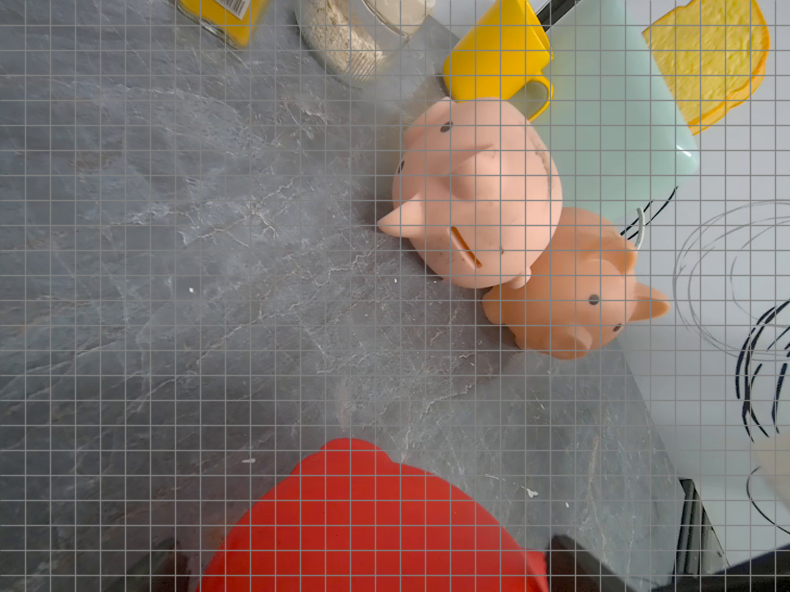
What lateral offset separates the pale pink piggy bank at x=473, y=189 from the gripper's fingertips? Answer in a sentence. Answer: The lateral move that lines the hand up with the pale pink piggy bank at x=473, y=189 is 0.061m to the right.
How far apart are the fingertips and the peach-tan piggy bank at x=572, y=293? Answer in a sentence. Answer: The gap between the jaw tips and the peach-tan piggy bank at x=572, y=293 is about 0.238m.
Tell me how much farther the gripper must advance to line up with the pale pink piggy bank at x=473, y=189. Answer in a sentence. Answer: Counting only the direction the gripper points, the pale pink piggy bank at x=473, y=189 is ahead of the jaw tips by 0.156m.
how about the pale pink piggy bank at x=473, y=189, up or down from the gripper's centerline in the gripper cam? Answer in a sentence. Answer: In my own camera frame, to point at the pale pink piggy bank at x=473, y=189 I have to go up.
